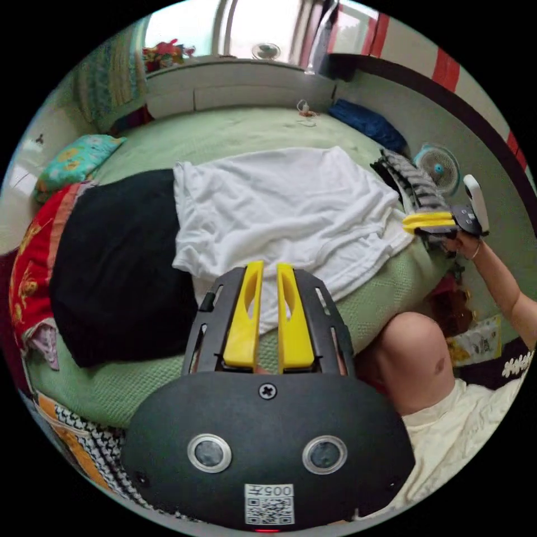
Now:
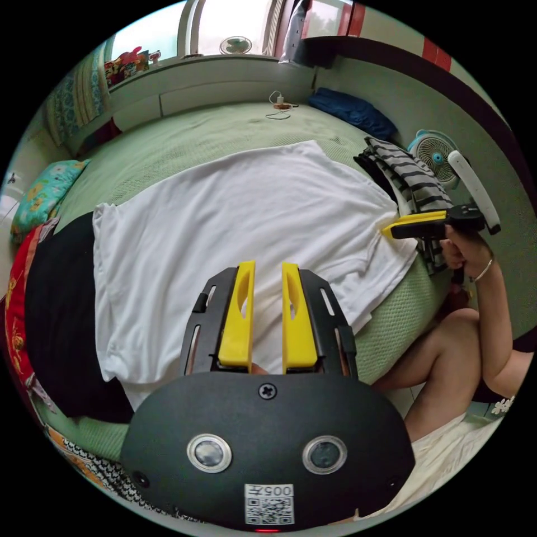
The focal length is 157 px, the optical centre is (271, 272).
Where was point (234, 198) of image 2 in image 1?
[292, 179]
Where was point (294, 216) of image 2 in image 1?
[334, 196]
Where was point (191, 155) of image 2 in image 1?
[246, 144]
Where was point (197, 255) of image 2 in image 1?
[273, 208]
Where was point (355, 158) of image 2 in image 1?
[371, 164]
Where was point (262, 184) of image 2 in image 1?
[309, 174]
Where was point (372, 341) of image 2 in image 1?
[390, 278]
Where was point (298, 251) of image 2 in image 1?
[339, 216]
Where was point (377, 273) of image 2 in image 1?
[389, 238]
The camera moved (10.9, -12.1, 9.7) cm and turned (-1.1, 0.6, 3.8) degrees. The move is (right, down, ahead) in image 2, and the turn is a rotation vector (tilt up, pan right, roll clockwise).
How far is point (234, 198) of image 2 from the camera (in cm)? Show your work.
Match in image 1: (292, 179)
Lens distortion: too large to triangulate
Estimated depth: about 28.6 cm
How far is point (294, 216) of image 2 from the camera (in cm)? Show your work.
Match in image 1: (334, 196)
Lens distortion: too large to triangulate
Estimated depth: about 28.0 cm
